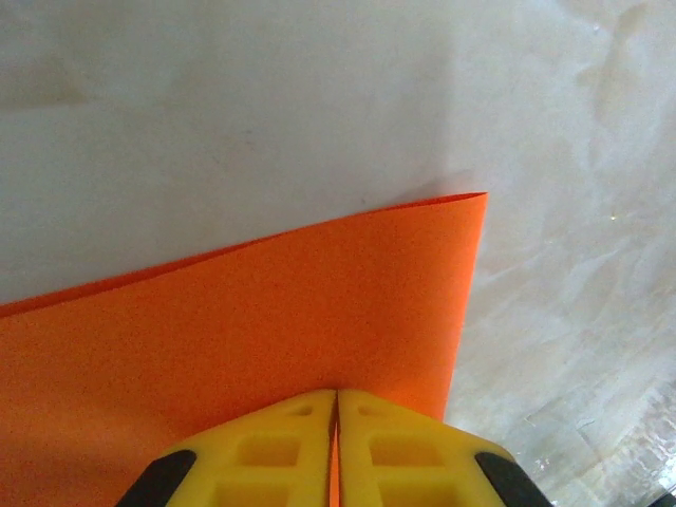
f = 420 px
does the paper near (265, 317) fall within 50 mm of gripper tips
Yes
